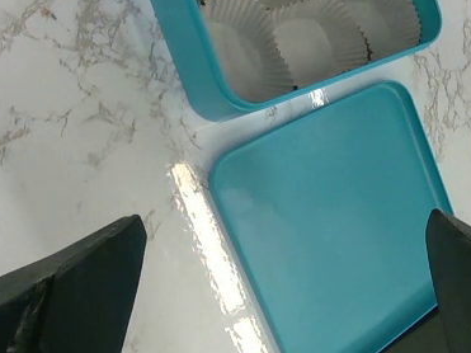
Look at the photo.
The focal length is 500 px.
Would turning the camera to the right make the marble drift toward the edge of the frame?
Yes.

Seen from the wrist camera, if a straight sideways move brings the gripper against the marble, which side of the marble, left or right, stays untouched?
Left.

